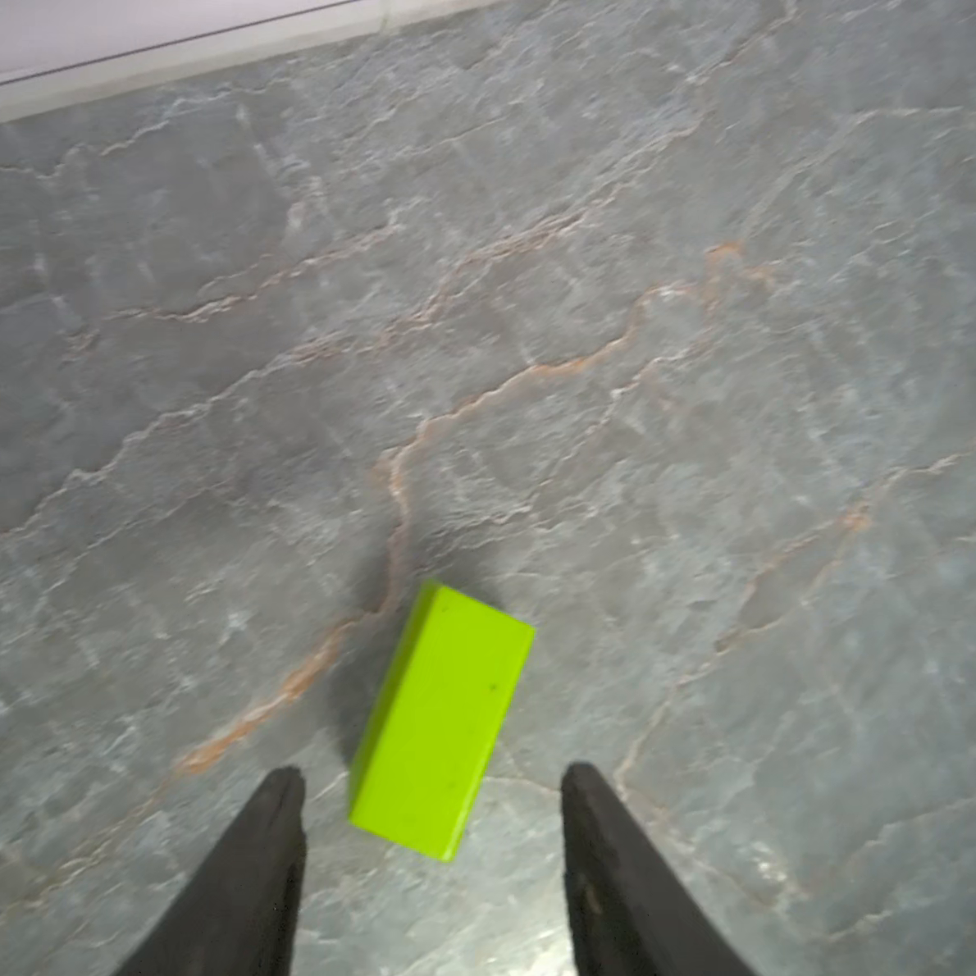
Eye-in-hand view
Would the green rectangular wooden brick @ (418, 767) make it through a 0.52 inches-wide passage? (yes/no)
no
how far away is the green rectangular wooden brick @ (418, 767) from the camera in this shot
about 14.3 centimetres
